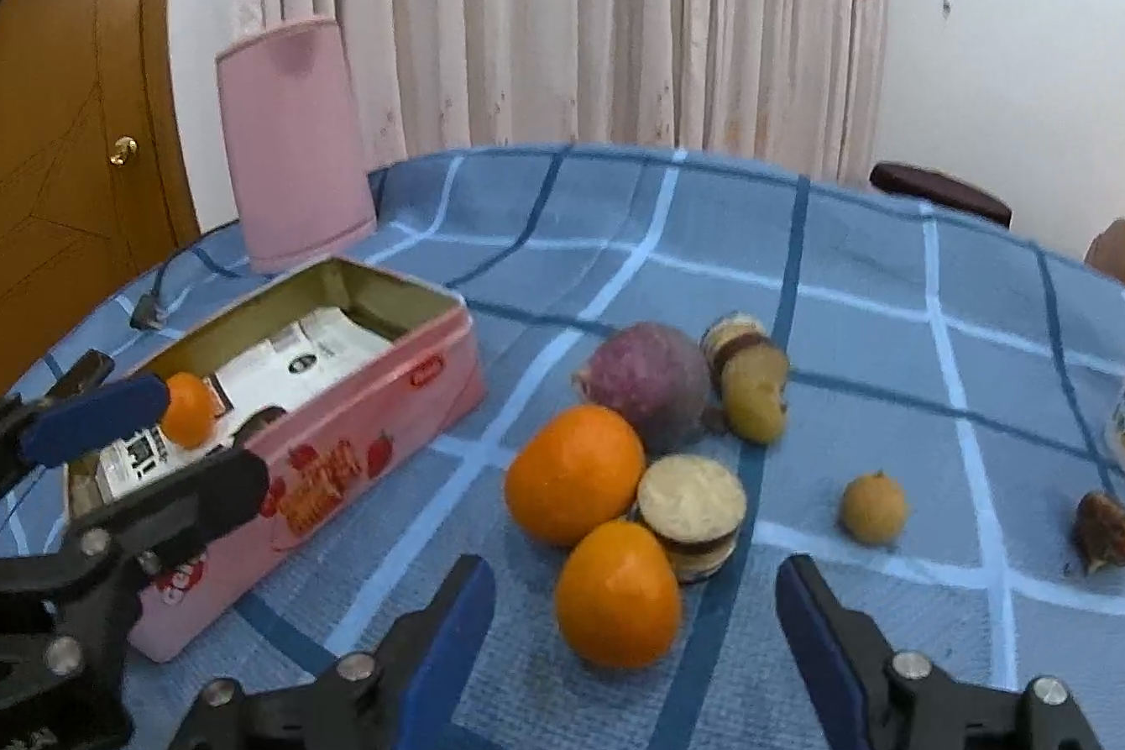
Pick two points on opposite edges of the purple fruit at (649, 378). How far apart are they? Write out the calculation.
Physical size ≈ 4.6 cm
Edges: (604, 342), (700, 420)
Size in pixels = √((700 − 604)² + (420 − 342)²) = 124 px
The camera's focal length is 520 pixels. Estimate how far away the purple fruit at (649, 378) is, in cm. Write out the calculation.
Distance = focal length × physical size ÷ size in pixels = 520 × 4.6 ÷ 124 = 19.3 cm
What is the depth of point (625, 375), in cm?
17.9
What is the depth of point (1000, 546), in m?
0.165
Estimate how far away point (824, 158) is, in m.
1.875
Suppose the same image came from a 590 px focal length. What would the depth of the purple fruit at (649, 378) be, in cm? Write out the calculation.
Distance = focal length × physical size ÷ size in pixels = 590 × 4.6 ÷ 124 = 21.9 cm
